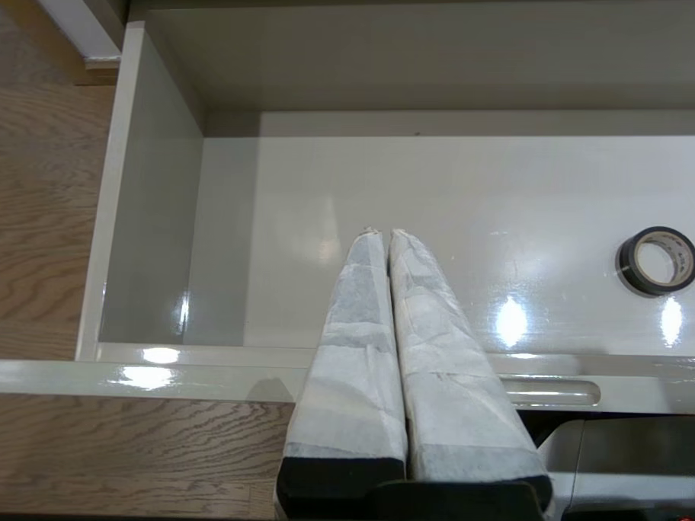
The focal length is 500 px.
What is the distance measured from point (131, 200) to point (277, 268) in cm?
16.1

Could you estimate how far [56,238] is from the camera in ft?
3.195

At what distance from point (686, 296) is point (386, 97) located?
1.179 feet

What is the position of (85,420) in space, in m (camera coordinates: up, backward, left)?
(-0.288, -0.872, 0.469)

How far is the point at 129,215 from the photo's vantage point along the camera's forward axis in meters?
0.405

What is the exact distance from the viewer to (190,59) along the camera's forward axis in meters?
0.475

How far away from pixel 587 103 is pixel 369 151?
23.3cm

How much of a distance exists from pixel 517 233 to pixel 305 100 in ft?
0.861

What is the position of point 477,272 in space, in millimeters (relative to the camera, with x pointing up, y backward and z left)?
(-12, -500, -131)

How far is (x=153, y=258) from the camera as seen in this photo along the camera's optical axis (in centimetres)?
44.4

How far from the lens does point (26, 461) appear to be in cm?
86.4

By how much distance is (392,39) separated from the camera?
0.438 meters

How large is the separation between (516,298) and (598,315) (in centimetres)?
8.0

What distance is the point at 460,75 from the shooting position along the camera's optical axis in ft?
1.586

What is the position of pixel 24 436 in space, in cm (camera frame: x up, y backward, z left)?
(-31.8, -87.5, 58.4)

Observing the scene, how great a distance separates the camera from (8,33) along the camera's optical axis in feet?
3.704

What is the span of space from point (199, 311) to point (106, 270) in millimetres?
145

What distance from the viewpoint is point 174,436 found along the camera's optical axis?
2.797 feet

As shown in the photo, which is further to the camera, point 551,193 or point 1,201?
point 1,201

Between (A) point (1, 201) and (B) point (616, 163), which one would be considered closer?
(B) point (616, 163)
